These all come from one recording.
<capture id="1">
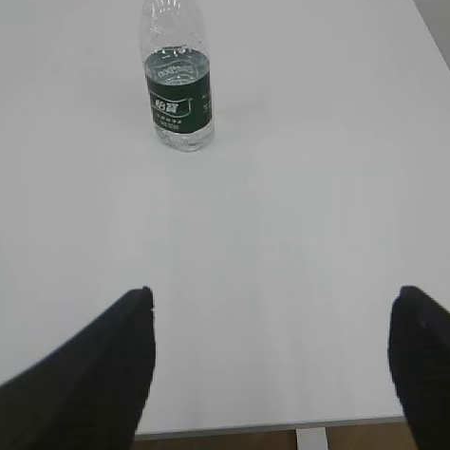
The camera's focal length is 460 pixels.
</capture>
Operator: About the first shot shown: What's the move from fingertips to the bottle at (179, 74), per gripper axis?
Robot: left: 7.2 cm, up: 0.9 cm and forward: 31.7 cm
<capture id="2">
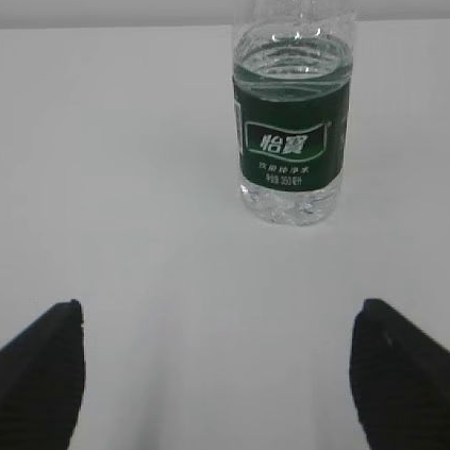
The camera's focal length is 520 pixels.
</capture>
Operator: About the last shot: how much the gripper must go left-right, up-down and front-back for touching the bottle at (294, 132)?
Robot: right: 4.2 cm, up: 0.1 cm and forward: 14.7 cm
